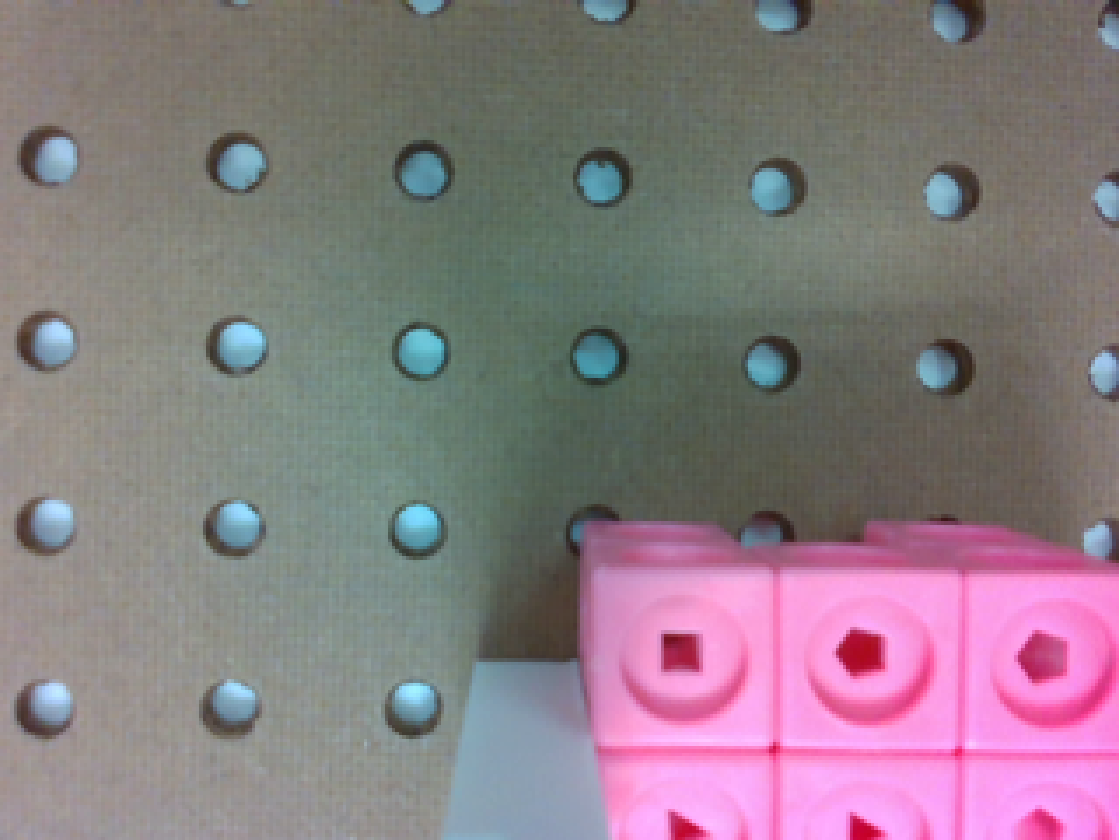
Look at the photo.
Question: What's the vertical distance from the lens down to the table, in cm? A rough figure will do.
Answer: 15 centimeters

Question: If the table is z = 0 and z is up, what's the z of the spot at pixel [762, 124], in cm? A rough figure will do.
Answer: 0 centimeters

